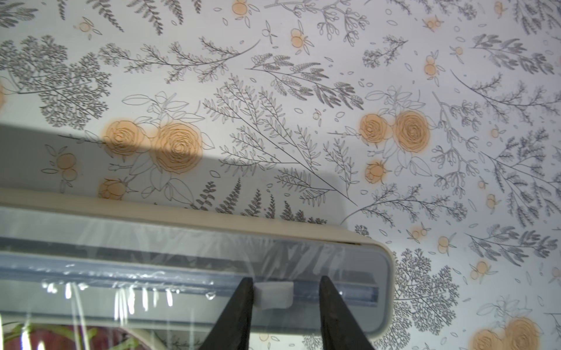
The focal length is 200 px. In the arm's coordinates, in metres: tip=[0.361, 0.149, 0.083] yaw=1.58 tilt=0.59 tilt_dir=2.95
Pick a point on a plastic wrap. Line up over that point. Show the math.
Plastic wrap: pixel (110, 277)
Spot straight below the gripper: (281, 279)
Gap right in the picture ≈ -0.084 m
Gap up in the picture ≈ 0.004 m
Picture right, in the arm's axes = (cos(yaw), sin(yaw)) = (cos(1.58), sin(1.58)) = (-0.009, 1.000)
Picture up, in the arm's axes = (-sin(yaw), cos(yaw)) = (-1.000, -0.009)
Move = gap right × picture right + gap up × picture up = -0.084 × (-0.009, 1.000) + 0.004 × (-1.000, -0.009) = (-0.003, -0.084) m
Goal = tip + move = (0.361, 0.149) + (-0.003, -0.084) = (0.358, 0.065) m
Distance to move = √((-0.003)² + (-0.084)²) = 0.084 m
Already lined up (within 0.02 m)? 0.084 ≥ 0.02, so no
